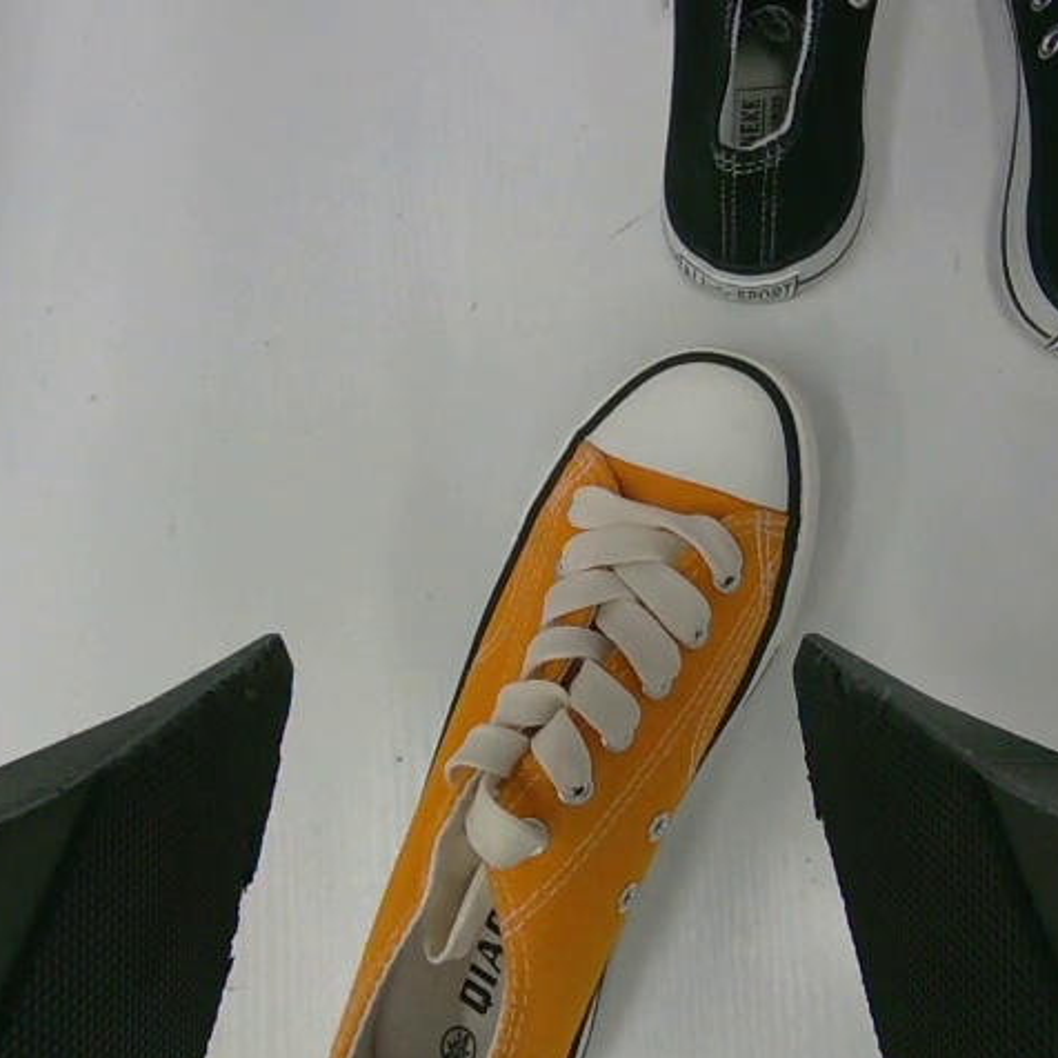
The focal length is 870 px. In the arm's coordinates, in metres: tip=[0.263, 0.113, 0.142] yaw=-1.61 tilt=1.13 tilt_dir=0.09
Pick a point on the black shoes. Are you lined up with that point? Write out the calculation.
Black shoes: pixel (765, 134)
Spot straight below the gripper: (618, 687)
Error right in the image ≈ 0.046 m
Error up in the image ≈ 0.146 m
Image right, in the arm's axes = (cos(yaw), sin(yaw)) = (cos(-1.61), sin(-1.61)) = (-0.039, -0.999)
Image up, in the arm's axes = (-sin(yaw), cos(yaw)) = (0.999, -0.039)
Move = error right × image right + error up × image up = 0.046 × (-0.039, -0.999) + 0.146 × (0.999, -0.039) = (0.144, -0.052) m
Target = tip + move = (0.263, 0.113) + (0.144, -0.052) = (0.407, 0.061) m
Length of the move = √(0.144² + (-0.052)²) = 0.153 m
Lined up (within 0.02 m)? 0.153 ≥ 0.02, so no
